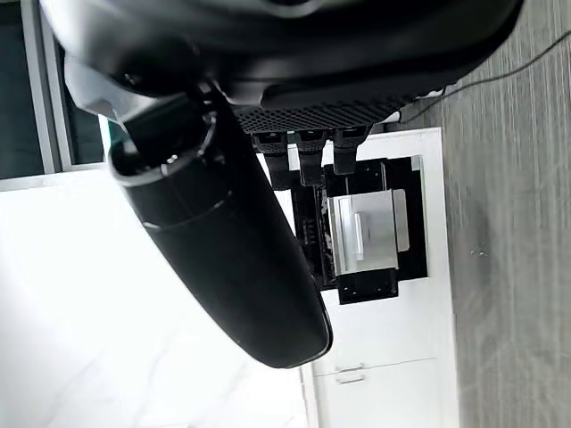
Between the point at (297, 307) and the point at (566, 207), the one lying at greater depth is the point at (566, 207).
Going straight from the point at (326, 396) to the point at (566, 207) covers 1132 mm.
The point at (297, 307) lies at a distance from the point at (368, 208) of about 927 mm.
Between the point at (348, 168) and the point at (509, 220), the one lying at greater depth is the point at (509, 220).
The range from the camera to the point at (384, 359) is 1231 mm.
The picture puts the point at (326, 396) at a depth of 1226 mm.
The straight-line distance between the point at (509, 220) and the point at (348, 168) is 1053 mm.
